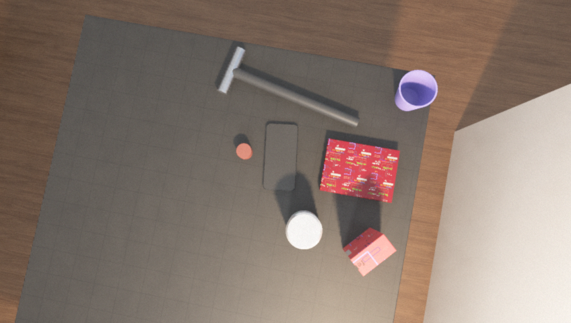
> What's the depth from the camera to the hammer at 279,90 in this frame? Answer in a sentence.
From the look of it, the hammer at 279,90 is 978 millimetres from the camera.
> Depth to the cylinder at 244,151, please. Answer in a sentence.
Looking through the camera, the cylinder at 244,151 is about 969 millimetres away.
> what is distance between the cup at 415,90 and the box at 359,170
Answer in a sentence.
The distance from the cup at 415,90 to the box at 359,170 is 226 millimetres.
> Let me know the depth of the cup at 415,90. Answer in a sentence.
The camera sees the cup at 415,90 at a depth of 982 millimetres.
